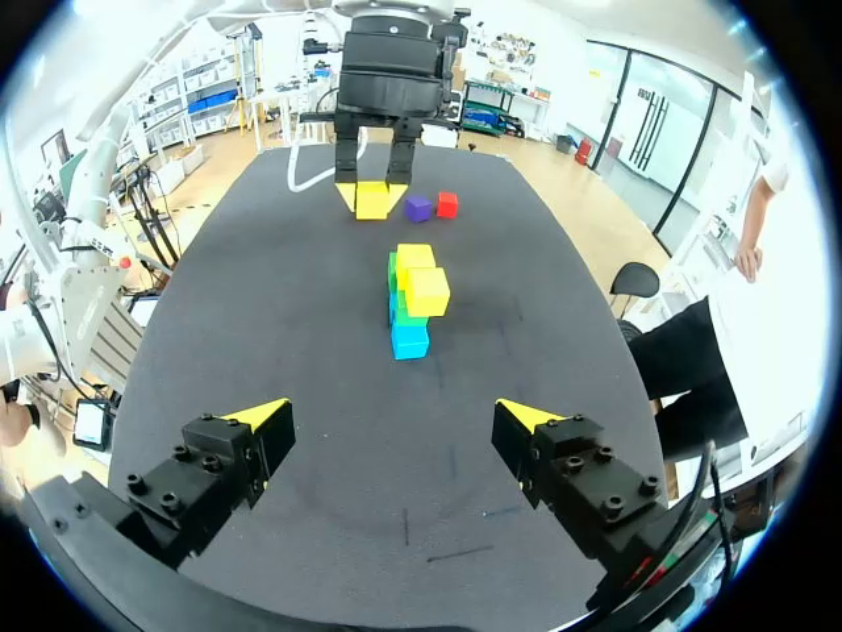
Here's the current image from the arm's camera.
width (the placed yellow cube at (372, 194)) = 3 centimetres
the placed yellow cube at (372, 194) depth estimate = 26 centimetres
